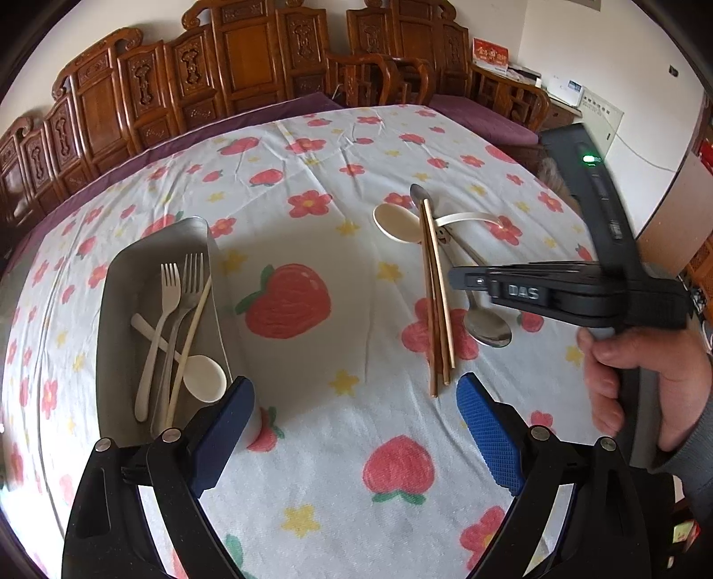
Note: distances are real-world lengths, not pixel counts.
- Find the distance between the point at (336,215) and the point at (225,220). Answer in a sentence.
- The distance from the point at (336,215) to the point at (225,220) is 13.7 cm.
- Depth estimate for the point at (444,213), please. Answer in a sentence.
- Seen from the camera, the point at (444,213) lies at a depth of 30.9 cm.
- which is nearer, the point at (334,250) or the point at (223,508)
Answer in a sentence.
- Looking at the point at (334,250) and the point at (223,508), the camera sits closer to the point at (223,508).
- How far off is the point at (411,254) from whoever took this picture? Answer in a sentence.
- Seen from the camera, the point at (411,254) lies at a depth of 27.0 cm.
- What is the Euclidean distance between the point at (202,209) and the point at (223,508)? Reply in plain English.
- Straight-line distance, the point at (202,209) to the point at (223,508): 34.4 cm.
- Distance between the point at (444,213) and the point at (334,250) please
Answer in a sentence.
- The estimated distance from the point at (334,250) to the point at (444,213) is 14.7 cm.
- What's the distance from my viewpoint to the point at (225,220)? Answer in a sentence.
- The point at (225,220) sits 29.8 cm from the camera.
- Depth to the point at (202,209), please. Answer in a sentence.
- The point at (202,209) is at a depth of 31.3 cm.
